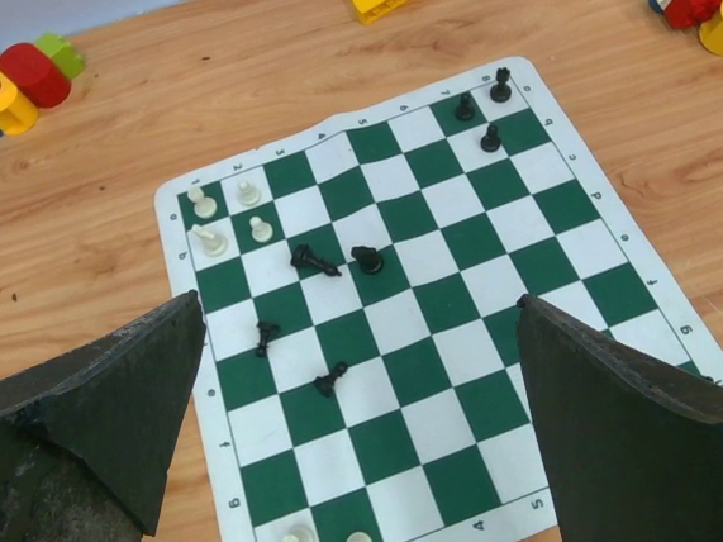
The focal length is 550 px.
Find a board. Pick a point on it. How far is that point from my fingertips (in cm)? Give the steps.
Where the fingertips would meet: pixel (358, 307), depth: about 14.9 cm
Board: pixel (400, 460), depth: about 34.1 cm
Forward = object depth - fingertip depth = 34.1 - 14.9 = 19.2 cm
Right of the fingertips: about 2.4 cm
Down from the fingertips: about 11.8 cm
Total distance = sqrt(forward^2 + right^2 + down^2) = sqrt(19.2^2 + 2.4^2 + 11.8^2) = 22.7 cm
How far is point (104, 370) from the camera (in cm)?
9.3
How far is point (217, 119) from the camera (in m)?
0.481
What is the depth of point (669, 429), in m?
0.077
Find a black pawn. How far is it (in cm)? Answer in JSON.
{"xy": [502, 91], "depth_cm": 44.8}
